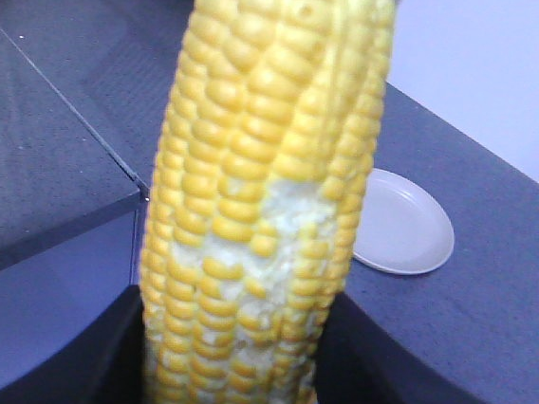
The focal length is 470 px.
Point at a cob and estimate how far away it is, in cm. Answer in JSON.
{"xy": [269, 130], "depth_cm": 8.2}
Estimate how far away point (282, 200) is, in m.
0.09
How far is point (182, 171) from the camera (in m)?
0.09
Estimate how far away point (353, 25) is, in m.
0.08
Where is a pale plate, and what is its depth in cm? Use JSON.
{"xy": [404, 231], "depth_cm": 66.2}
